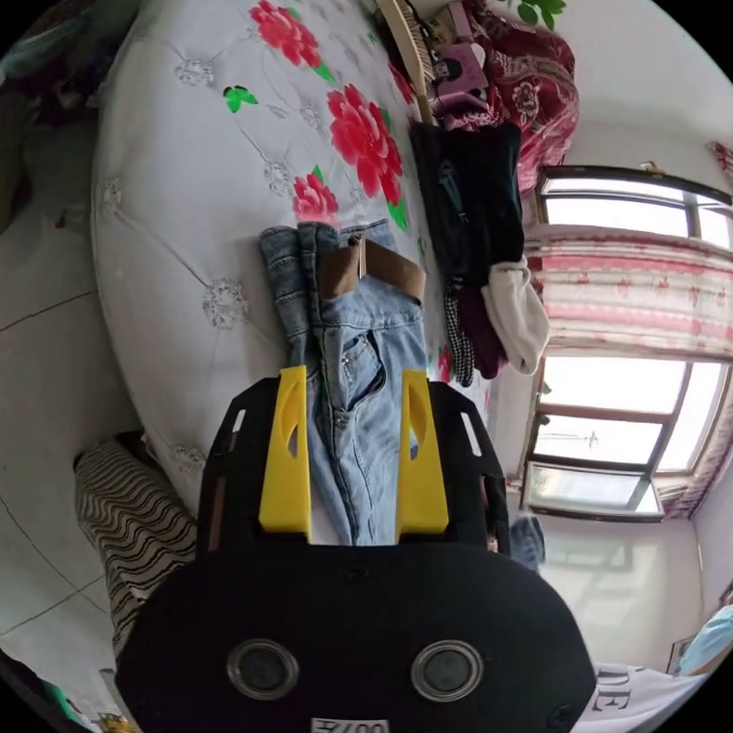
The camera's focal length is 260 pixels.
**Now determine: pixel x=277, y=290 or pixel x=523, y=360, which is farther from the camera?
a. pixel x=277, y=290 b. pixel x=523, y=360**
b

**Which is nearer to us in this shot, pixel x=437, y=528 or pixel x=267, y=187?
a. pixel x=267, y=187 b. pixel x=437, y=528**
b

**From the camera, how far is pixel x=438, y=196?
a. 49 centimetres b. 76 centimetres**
a

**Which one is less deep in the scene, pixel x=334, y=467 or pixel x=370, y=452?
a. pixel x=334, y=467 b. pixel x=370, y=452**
a

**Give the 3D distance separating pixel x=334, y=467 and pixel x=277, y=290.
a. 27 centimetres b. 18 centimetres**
b

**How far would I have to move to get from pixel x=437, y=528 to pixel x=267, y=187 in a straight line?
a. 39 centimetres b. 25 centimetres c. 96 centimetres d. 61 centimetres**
b

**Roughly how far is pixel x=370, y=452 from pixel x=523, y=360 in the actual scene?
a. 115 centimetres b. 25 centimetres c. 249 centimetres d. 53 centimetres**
d

